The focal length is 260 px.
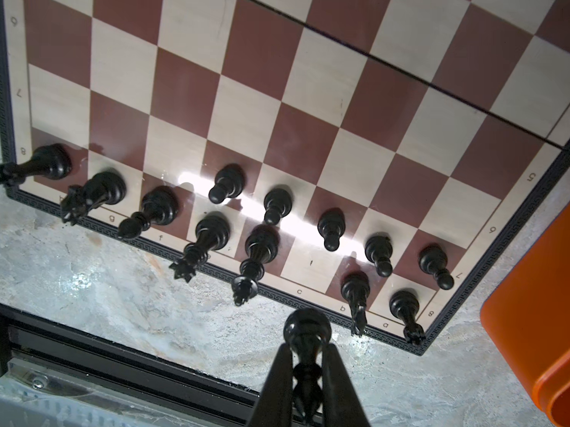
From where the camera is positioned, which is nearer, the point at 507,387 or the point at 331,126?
the point at 331,126

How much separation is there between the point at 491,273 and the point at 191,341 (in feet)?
0.762

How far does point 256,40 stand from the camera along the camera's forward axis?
11.8 centimetres

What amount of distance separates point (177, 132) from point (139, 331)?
6.81 inches

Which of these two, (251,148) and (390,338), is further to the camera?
(390,338)

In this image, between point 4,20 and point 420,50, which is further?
point 4,20

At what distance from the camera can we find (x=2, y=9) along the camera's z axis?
13.1 cm

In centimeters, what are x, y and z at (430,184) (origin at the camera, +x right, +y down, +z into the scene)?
(7.7, -1.4, 13.0)

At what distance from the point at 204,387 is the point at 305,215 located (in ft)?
0.654

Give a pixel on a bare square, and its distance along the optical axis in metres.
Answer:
[312, 262], 0.158 metres

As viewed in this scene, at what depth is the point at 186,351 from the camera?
231 mm

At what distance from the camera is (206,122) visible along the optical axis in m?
0.136

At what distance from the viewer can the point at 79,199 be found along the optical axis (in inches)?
5.37

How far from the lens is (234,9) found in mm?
115

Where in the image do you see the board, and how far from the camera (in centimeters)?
(286, 84), 12.3 centimeters

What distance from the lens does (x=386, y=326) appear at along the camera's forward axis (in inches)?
6.66

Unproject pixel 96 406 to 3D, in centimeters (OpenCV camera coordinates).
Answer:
(-18.3, 17.6, 27.0)

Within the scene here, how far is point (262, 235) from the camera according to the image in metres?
0.150

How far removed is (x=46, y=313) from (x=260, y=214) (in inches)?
8.62
